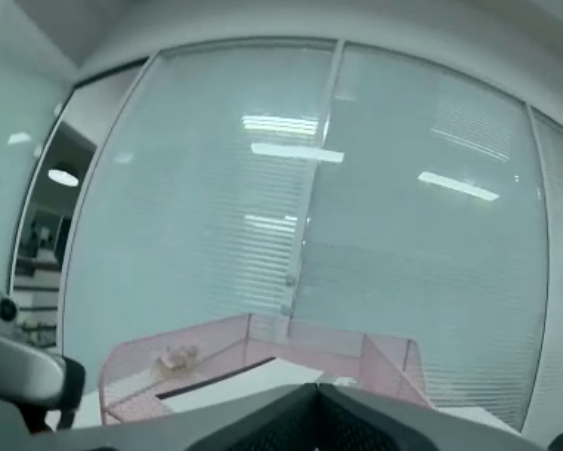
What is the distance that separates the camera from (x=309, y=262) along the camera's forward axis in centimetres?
73.7

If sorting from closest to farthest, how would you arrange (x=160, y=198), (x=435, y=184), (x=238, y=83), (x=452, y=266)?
(x=452, y=266)
(x=435, y=184)
(x=160, y=198)
(x=238, y=83)

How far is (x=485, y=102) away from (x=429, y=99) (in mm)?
357

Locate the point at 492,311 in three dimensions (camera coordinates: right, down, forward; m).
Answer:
(0.782, 0.283, 0.561)

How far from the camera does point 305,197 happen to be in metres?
0.808

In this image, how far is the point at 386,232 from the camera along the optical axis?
0.725m

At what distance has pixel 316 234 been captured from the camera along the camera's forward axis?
0.763 metres

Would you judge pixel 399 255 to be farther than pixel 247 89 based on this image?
No

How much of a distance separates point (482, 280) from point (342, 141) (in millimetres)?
765

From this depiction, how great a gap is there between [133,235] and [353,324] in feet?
3.093

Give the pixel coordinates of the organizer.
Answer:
[234,346]

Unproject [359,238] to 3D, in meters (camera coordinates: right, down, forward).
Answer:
(0.266, 0.040, 0.734)

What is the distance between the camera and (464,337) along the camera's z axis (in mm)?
557

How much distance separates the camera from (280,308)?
69.8cm

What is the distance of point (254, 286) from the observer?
0.741 metres

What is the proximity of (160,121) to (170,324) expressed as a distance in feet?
3.128

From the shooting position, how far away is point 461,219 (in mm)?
691

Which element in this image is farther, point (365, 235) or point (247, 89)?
point (247, 89)
